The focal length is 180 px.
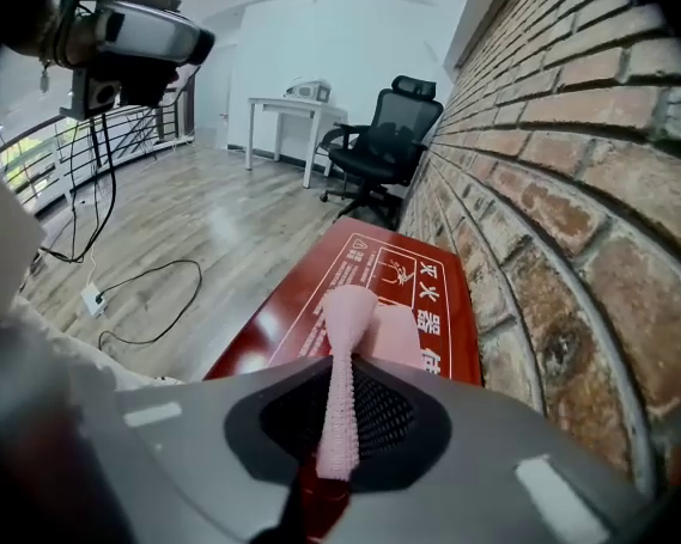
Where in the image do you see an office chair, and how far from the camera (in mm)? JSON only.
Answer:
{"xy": [384, 135], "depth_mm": 1228}

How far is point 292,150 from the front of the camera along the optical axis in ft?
6.540

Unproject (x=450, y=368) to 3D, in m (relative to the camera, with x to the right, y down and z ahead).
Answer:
(0.084, 0.075, 0.117)

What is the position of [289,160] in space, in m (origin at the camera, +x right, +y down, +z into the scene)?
(-0.676, -1.454, 2.098)

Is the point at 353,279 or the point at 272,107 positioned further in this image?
the point at 272,107

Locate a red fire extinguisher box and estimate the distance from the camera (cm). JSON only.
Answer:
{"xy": [374, 283], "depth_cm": 17.4}

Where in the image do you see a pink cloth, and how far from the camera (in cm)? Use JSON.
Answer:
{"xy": [356, 326], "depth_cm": 11.6}

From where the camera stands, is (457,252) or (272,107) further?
(272,107)

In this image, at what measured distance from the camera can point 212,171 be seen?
157.5cm

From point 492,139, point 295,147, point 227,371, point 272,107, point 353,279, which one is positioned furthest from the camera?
point 295,147

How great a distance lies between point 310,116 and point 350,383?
6.027 ft

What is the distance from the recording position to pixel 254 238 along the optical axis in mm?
987

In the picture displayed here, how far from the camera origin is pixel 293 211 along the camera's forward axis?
1.296 metres

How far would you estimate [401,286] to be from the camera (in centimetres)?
17.6

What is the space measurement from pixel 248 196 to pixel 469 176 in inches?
58.77

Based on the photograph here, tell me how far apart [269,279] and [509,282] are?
2.744 feet

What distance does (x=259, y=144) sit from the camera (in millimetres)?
2055

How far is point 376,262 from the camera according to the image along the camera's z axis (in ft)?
0.651

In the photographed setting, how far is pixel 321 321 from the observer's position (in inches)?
5.37

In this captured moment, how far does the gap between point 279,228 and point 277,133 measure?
170.6 cm
